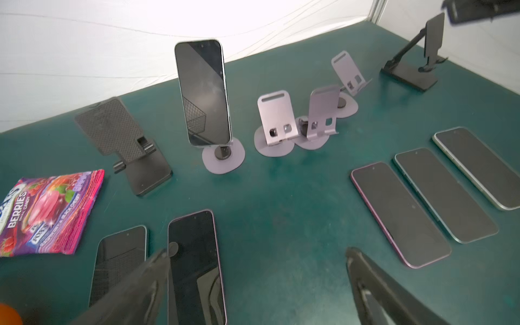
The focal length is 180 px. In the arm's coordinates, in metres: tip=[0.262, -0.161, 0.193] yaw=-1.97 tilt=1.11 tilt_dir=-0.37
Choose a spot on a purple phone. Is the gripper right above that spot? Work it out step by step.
Purple phone: at (195, 289)
Spot straight below the gripper: (261, 286)
Error right in the picture ≈ -0.088 m
Error up in the picture ≈ -0.002 m
Picture right, in the arm's axes = (cos(yaw), sin(yaw)) = (cos(-1.97), sin(-1.97)) = (-0.389, -0.921)
Picture up, in the arm's axes = (-sin(yaw), cos(yaw)) = (0.921, -0.389)
Move = error right × picture right + error up × picture up = -0.088 × (-0.389, -0.921) + (-0.002) × (0.921, -0.389) = (0.032, 0.082) m
New position = tip + move = (0.262, -0.161) + (0.032, 0.082) = (0.294, -0.079) m
Distance to move = √(0.032² + 0.082²) = 0.088 m
Lined up (within 0.02 m)? 0.088 ≥ 0.02, so no
